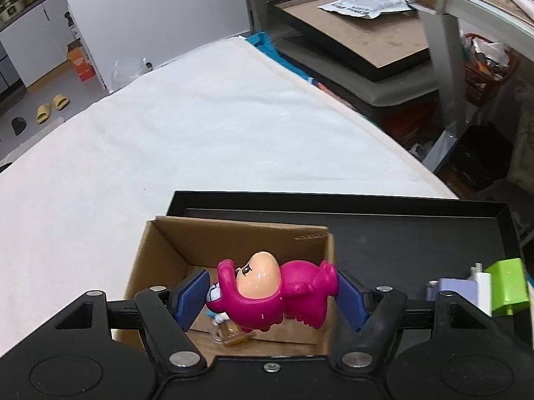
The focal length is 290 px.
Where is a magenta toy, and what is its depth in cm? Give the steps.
Position in the image: (255, 297)
Edges: (207, 293), (337, 288)
Size in the image = sqrt((337 - 207)^2 + (293 - 288)^2) = 130 px
True size ≈ 5.6 cm
Depth = focal length * true size / size in the image = 290 * 5.6 / 130 = 12.5 cm
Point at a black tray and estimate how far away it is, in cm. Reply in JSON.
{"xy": [404, 243], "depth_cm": 29.8}
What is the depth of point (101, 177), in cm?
42.0
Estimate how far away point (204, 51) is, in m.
0.606
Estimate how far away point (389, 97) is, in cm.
48.3
